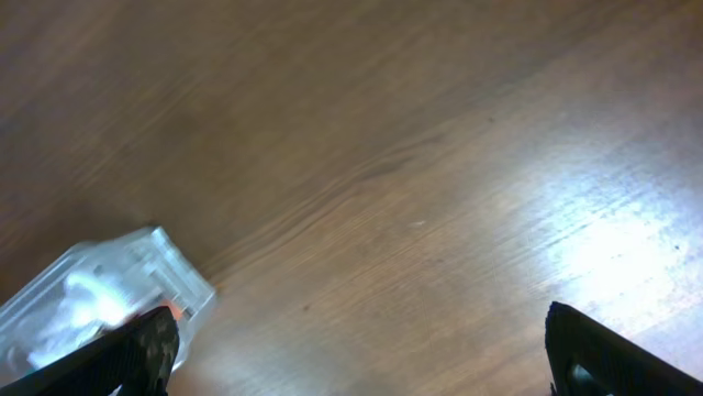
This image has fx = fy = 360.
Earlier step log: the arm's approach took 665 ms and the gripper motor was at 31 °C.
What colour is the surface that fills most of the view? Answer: The surface is brown.
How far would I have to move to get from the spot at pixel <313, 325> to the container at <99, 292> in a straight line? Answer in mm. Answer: 206 mm.
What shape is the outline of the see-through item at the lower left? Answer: It looks roughly rectangular, with part of it out of view.
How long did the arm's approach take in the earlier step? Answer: The arm's approach took 665 ms.
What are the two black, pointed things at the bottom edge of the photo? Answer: They are the fingers of the gripper.
